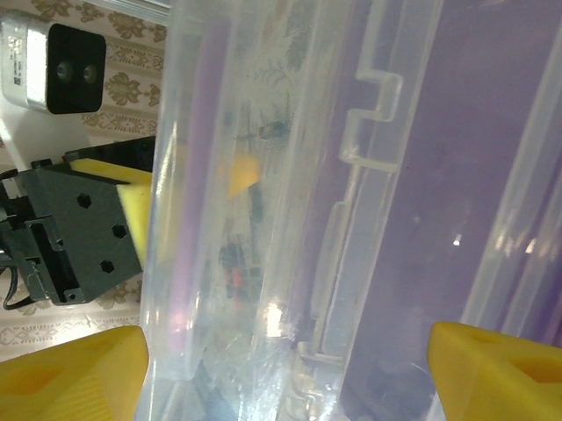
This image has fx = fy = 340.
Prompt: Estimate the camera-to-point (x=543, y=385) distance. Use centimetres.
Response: approx. 5.9 cm

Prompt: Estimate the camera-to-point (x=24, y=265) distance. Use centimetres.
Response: approx. 15.4 cm

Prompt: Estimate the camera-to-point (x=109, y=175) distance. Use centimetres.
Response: approx. 13.8 cm

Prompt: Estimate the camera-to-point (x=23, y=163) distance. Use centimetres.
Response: approx. 16.4 cm

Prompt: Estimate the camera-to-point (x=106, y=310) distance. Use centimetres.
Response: approx. 70.0 cm

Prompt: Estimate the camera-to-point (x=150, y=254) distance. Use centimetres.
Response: approx. 13.6 cm

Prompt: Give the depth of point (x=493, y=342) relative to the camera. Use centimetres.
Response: approx. 7.6 cm

